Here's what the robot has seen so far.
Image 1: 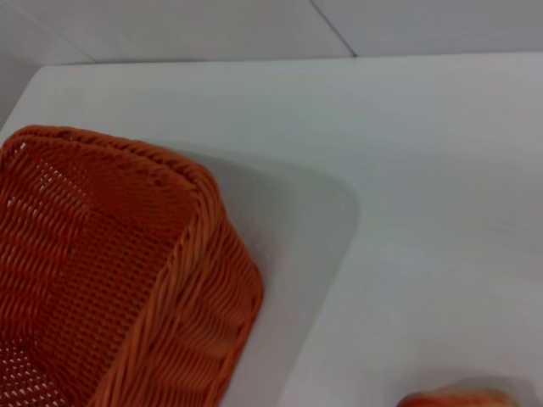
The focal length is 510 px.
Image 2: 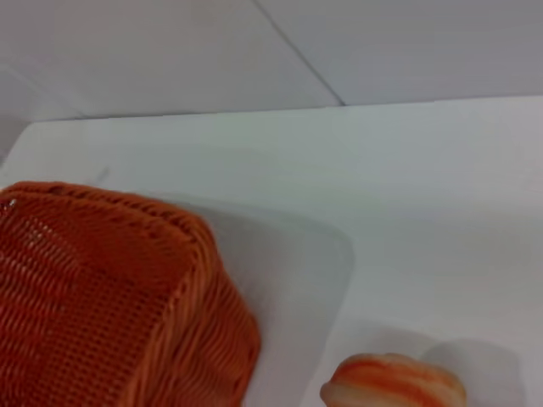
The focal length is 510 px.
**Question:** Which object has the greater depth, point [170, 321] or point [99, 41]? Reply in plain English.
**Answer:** Of point [170, 321] and point [99, 41], the one farther from the camera is point [99, 41].

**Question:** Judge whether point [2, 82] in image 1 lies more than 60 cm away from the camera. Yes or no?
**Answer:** yes

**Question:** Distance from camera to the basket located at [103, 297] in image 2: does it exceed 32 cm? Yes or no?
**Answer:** yes

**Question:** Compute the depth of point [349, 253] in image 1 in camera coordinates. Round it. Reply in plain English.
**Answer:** The photo places point [349, 253] in image 1 at a depth of 29 cm.

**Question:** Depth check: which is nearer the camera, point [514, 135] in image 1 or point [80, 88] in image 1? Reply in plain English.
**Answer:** Of point [80, 88] in image 1 and point [514, 135] in image 1, the one nearer the lens is point [514, 135] in image 1.

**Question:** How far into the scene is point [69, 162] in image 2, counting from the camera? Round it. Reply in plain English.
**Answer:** The photo places point [69, 162] in image 2 at a depth of 60 cm.

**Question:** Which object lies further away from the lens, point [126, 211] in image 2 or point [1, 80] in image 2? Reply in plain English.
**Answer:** Of point [126, 211] in image 2 and point [1, 80] in image 2, the more distant from the viewpoint is point [1, 80] in image 2.

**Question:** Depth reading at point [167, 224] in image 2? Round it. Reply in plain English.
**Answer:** The photo places point [167, 224] in image 2 at a depth of 27 cm.

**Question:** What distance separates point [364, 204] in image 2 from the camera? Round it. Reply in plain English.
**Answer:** Relative to the camera, point [364, 204] in image 2 sits at a depth of 31 cm.

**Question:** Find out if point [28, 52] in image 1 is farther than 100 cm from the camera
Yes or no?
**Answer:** no

